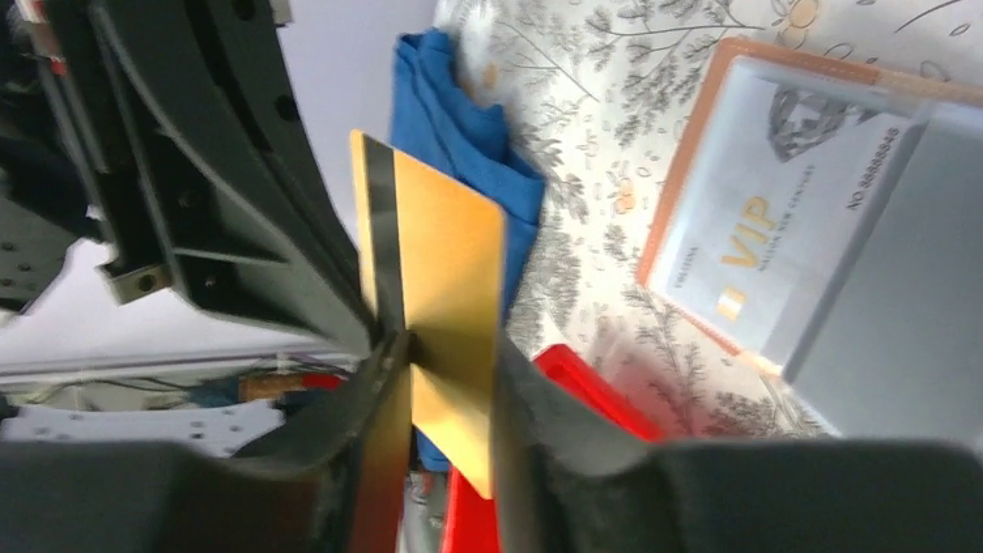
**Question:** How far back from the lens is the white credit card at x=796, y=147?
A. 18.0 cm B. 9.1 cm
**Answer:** A

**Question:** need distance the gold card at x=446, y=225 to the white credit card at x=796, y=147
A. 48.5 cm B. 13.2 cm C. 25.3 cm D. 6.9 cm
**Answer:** B

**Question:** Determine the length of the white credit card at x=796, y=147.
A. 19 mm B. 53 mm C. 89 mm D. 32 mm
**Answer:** C

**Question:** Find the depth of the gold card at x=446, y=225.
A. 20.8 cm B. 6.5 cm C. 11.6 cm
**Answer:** C

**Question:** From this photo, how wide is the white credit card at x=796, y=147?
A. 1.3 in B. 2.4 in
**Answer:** B

